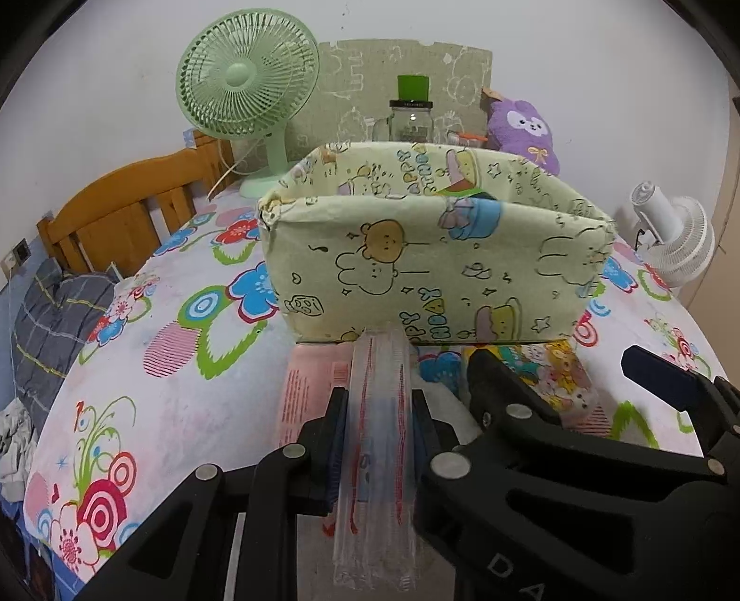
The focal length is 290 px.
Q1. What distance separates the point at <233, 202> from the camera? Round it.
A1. 0.44 m

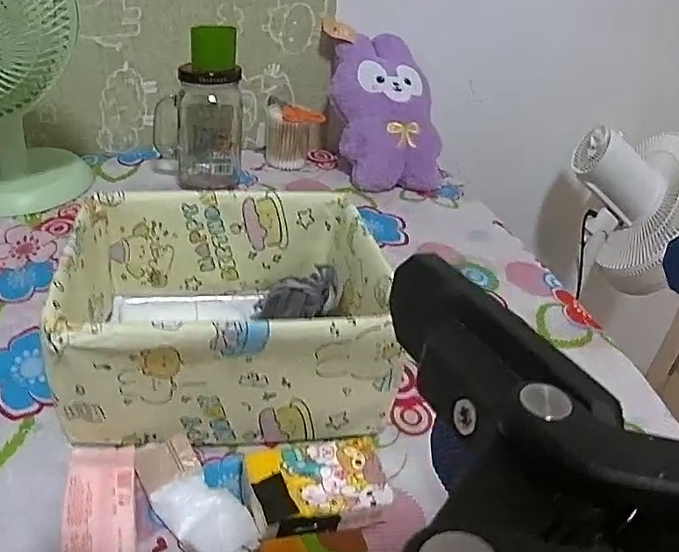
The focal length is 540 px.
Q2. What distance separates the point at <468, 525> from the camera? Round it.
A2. 0.05 m

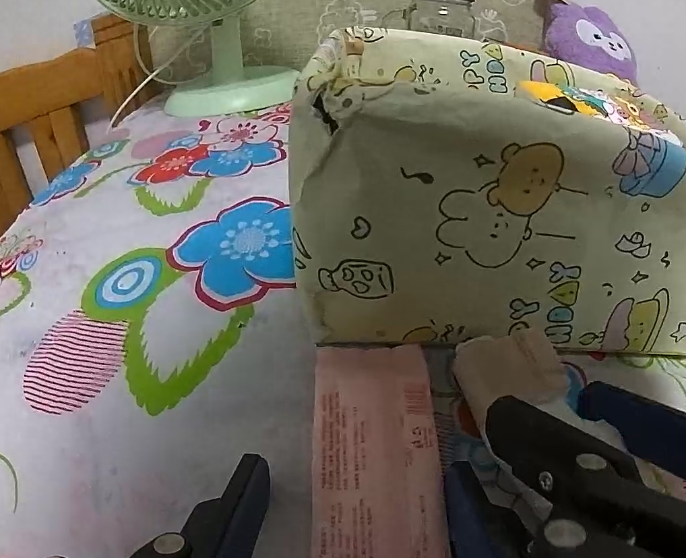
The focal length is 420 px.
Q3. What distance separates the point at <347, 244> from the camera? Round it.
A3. 0.12 m

